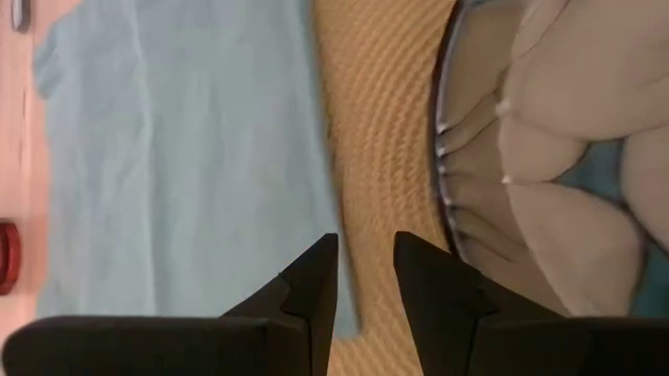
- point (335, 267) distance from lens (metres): 0.088
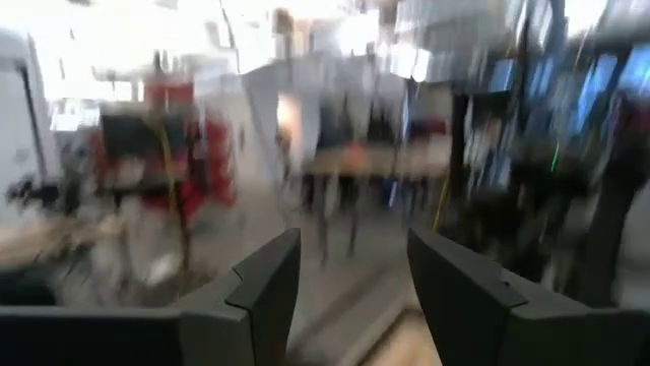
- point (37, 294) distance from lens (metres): 1.877
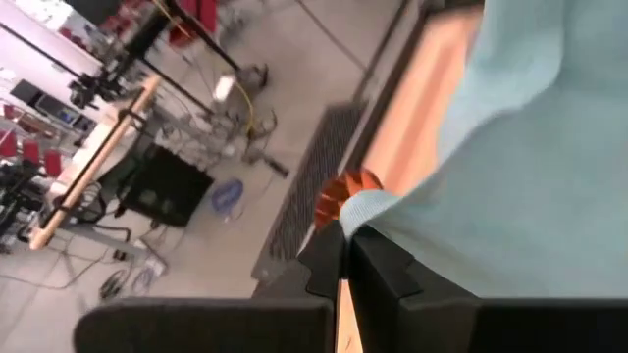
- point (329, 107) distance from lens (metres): 1.065
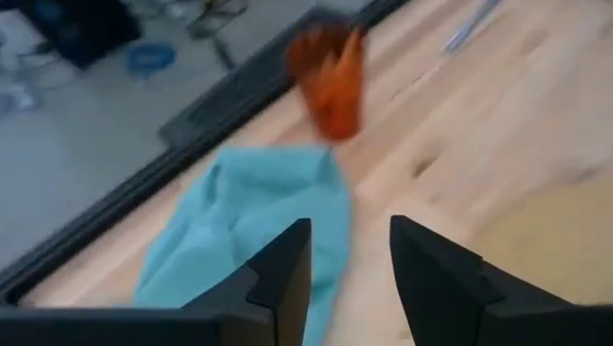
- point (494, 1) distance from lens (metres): 0.555
